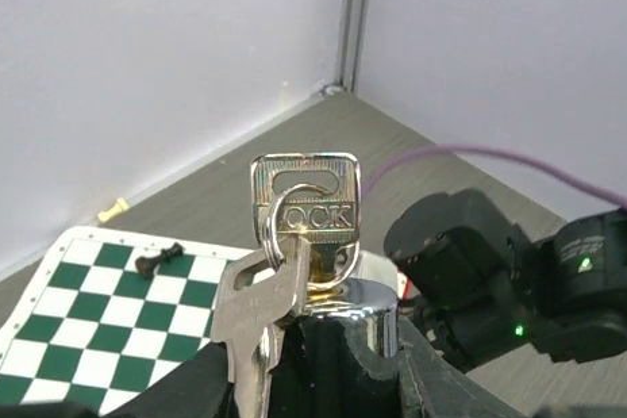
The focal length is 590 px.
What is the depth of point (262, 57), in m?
0.82
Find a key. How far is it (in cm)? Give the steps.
Position in the image: (318, 217)
Endpoints: (254, 217), (358, 217)
Size in the image = 358 - 254 = 104 px
True size ~ 1.7 cm
Depth = focal length * true size / size in the image = 590 * 1.7 / 104 = 9.6 cm
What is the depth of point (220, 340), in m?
0.10
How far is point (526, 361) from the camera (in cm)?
64.6
